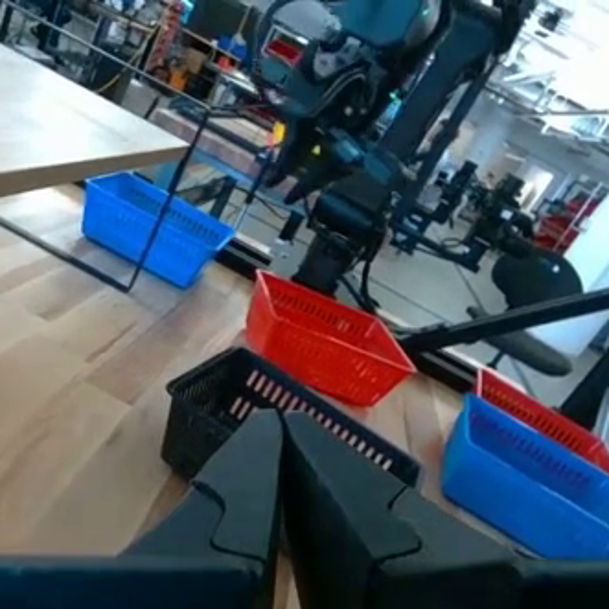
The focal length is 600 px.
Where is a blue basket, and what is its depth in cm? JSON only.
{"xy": [516, 479], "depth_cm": 46.9}
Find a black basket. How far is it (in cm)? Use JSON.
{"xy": [234, 385], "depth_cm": 43.9}
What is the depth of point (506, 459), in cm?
56.5
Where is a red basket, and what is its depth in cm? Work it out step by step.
Position in the image: (332, 346)
Edges: (249, 314), (404, 377)
Span in pixels = sqrt((404 - 249)^2 + (377 - 314)^2) = 167 px
Actual span ≈ 15.9 cm
Depth = focal length * actual span / span in pixels = 600 * 15.9 / 167 = 57.1 cm
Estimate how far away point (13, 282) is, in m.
0.478
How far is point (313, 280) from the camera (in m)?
0.744
